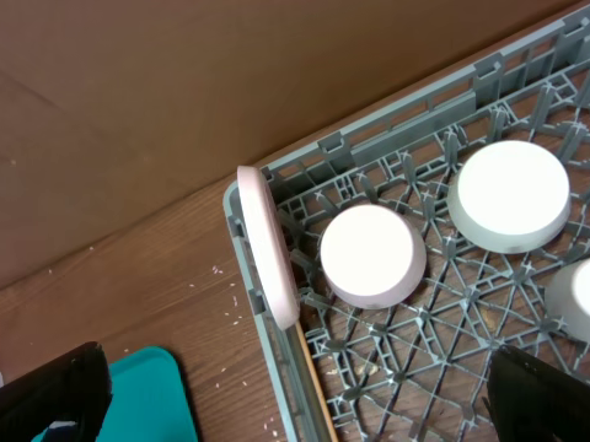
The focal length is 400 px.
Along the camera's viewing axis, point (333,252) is 425 mm out.
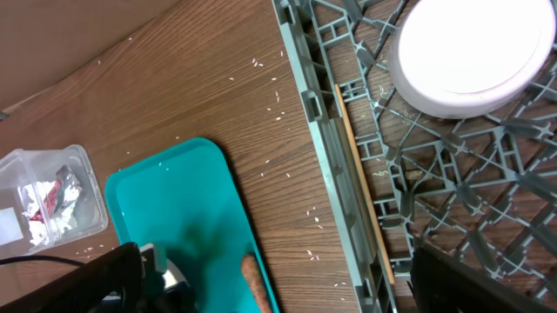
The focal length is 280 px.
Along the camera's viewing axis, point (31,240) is 684 mm out.
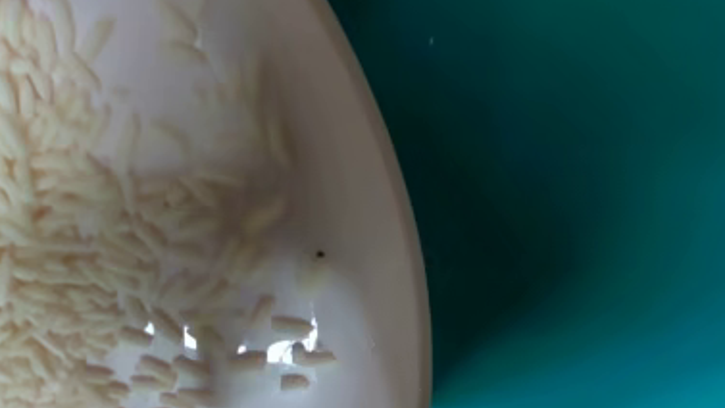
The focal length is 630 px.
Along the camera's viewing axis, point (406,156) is 88 mm out.
